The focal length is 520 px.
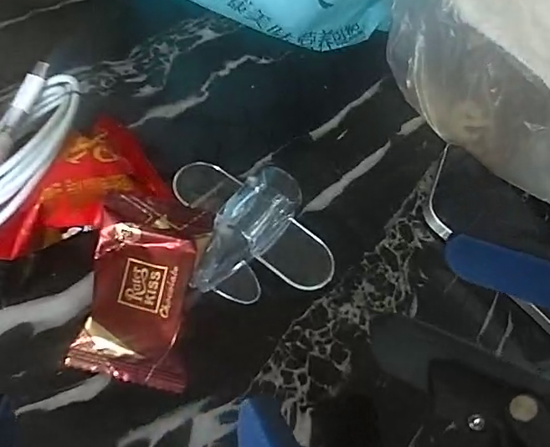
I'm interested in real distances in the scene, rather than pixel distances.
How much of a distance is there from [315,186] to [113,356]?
130mm

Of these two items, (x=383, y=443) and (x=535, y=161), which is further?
(x=535, y=161)

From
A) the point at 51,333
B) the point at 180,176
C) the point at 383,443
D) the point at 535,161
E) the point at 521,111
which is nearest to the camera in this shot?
the point at 51,333

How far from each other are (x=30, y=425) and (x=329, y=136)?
202 millimetres

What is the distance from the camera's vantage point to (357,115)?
292mm

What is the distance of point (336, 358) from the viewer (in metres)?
0.205

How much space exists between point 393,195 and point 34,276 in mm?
182

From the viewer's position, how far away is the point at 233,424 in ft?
0.574

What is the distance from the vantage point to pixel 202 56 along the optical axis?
0.273 metres

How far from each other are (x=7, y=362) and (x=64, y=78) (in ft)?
0.377

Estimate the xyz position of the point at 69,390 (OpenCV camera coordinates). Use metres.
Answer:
(-0.069, 0.057, 0.159)

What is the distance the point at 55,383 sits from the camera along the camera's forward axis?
6.21 inches

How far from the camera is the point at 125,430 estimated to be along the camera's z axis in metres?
0.159

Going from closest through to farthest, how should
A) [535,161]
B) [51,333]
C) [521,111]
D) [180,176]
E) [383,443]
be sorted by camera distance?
[51,333] < [383,443] < [180,176] < [521,111] < [535,161]

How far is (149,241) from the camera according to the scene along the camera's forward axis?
0.585ft

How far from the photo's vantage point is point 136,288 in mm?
172

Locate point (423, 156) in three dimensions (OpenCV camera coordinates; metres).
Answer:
(0.089, -0.039, 0.296)

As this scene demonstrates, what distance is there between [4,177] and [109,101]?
90 mm

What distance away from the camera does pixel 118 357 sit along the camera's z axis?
0.535 ft

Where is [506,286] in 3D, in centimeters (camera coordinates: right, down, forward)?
(7.8, 1.9, 15.8)

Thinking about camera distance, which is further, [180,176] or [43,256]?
[180,176]

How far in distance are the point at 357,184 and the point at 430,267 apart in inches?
2.18

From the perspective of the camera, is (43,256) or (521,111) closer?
(43,256)
